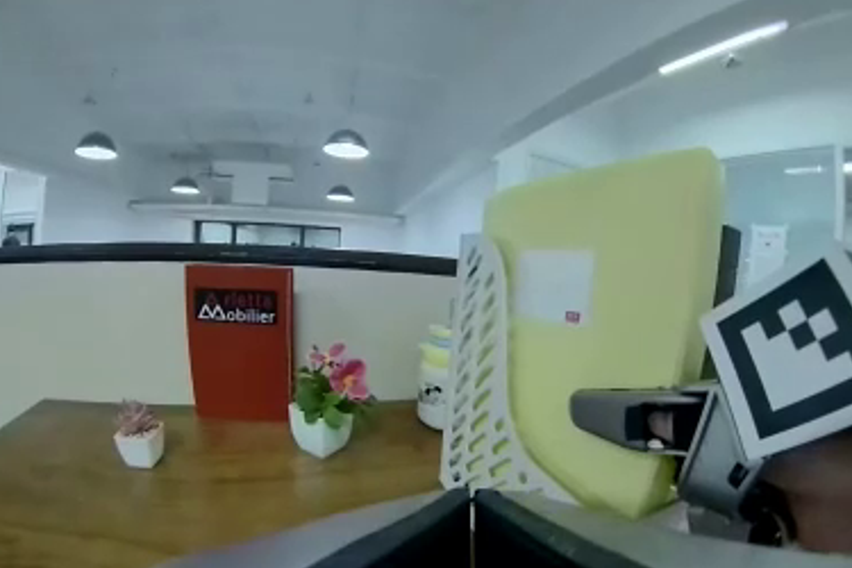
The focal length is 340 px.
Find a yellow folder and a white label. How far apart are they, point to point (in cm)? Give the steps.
Yellow folder: pixel (625, 341), depth ≈ 20.9 cm
White label: pixel (555, 289), depth ≈ 26.3 cm
Difference across the image ≈ 5.1 cm
Depth difference = 26.3 - 20.9 = 5.4 cm
Distance = √(difference across the image² + depth difference²) = √(5.1² + 5.4²) = 7.4 cm
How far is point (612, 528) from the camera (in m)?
0.077
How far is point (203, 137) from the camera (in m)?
4.128
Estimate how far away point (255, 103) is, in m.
3.606
